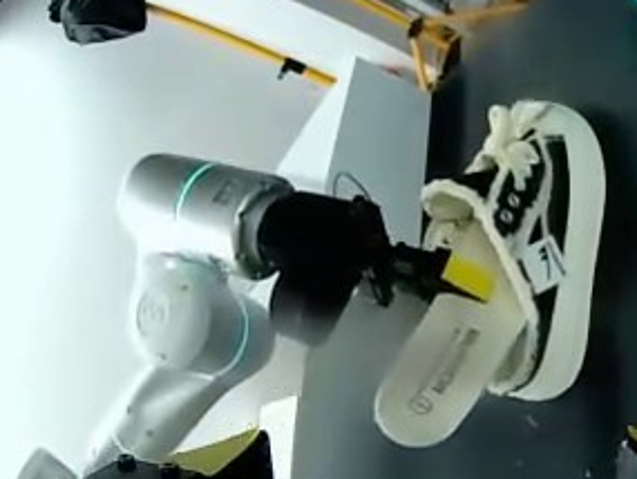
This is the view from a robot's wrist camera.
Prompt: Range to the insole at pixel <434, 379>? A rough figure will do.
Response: 30 centimeters

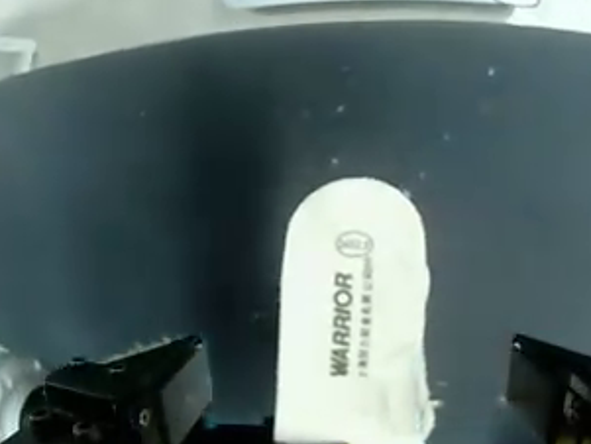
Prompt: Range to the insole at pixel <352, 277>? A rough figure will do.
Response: 19 centimeters

